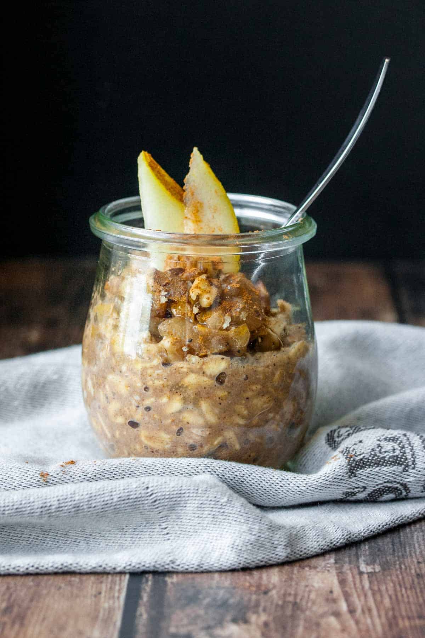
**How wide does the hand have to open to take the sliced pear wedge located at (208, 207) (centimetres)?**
Roughly 1.5 centimetres.

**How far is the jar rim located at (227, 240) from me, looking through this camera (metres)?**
Roughly 0.345 metres.

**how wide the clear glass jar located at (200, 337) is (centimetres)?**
Roughly 7.0 centimetres.

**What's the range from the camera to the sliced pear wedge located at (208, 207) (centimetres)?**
Roughly 35.9 centimetres.

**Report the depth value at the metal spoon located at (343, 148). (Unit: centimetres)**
Roughly 36.5 centimetres.

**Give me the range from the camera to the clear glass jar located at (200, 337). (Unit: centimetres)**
Roughly 34.6 centimetres.

